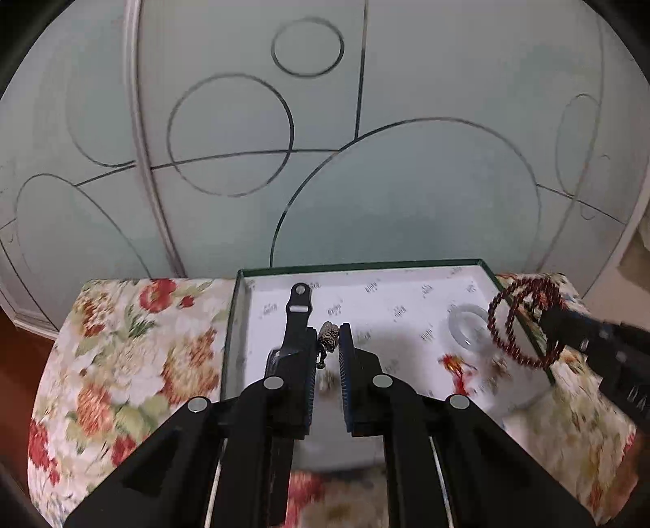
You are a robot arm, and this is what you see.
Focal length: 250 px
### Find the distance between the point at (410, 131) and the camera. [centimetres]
About 23.7 cm

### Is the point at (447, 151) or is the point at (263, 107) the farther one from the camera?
The point at (447, 151)

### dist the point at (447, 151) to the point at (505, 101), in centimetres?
About 12.1 cm

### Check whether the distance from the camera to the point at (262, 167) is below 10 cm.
No

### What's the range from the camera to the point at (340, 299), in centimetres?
About 29.1 cm

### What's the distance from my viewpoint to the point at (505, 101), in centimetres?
About 19.9 cm

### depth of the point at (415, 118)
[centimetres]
About 22.7 cm

